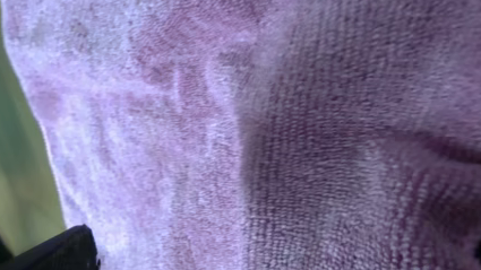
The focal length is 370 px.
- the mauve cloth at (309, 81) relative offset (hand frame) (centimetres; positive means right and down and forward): [1.0, -4.4, 0.9]
